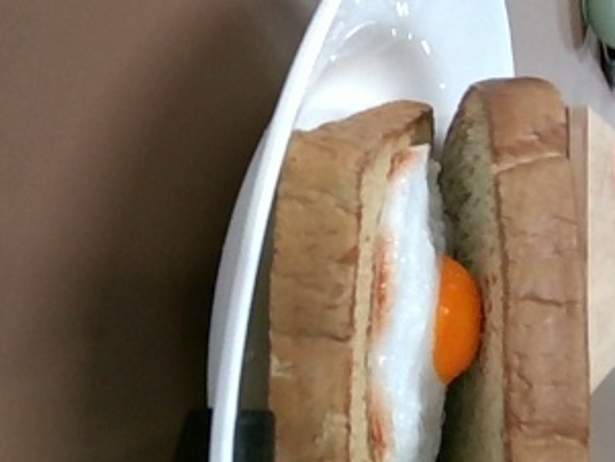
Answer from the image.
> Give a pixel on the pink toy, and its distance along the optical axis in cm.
I don't see any pink toy in this image.
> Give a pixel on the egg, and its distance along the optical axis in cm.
<454, 319>, 20.3cm
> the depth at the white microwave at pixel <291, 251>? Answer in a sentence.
I don't see a white microwave.
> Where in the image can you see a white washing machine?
I can't find the white washing machine in this picture.
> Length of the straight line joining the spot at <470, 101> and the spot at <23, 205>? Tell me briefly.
Looks like 11.7cm.
